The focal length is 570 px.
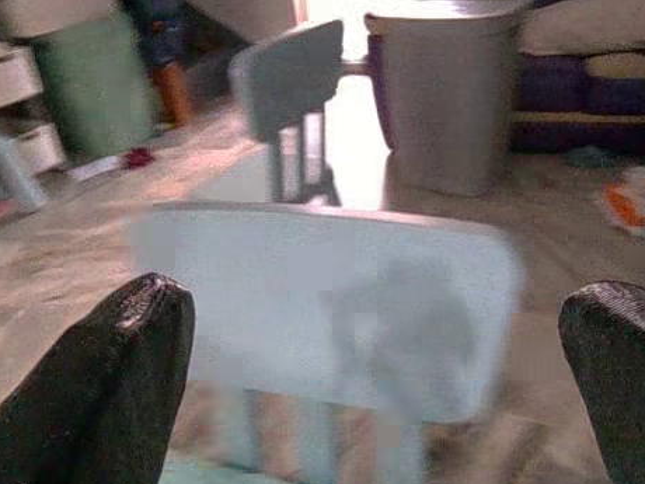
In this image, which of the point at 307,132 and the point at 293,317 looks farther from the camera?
the point at 307,132

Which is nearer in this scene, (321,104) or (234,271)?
(234,271)

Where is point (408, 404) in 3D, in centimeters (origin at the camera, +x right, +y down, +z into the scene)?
(7.7, 14.5, 50.4)

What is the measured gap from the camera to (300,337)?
52.0 centimetres

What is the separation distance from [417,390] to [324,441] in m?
0.124

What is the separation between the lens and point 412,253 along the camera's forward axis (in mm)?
462

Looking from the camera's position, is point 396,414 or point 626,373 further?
point 396,414

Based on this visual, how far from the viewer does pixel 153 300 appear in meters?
0.089

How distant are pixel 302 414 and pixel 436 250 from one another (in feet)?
0.735

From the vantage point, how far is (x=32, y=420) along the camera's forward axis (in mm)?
62

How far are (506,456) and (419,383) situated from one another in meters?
0.568

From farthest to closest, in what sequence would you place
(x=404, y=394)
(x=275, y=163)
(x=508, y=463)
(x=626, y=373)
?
1. (x=275, y=163)
2. (x=508, y=463)
3. (x=404, y=394)
4. (x=626, y=373)

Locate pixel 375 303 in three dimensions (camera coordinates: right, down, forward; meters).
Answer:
(0.045, 0.053, 0.486)

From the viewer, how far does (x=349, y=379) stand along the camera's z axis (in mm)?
516

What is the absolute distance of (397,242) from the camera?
1.523 ft

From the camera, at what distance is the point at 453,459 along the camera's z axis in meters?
0.960

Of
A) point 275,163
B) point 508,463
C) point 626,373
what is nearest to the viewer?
point 626,373

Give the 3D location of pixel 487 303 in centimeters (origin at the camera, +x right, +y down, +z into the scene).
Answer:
(13.1, 4.9, 45.1)

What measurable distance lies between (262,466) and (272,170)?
0.704 m

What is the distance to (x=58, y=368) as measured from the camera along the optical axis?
0.230 feet

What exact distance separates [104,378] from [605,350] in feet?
0.237

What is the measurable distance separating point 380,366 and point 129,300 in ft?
1.422

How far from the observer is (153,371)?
0.082 meters
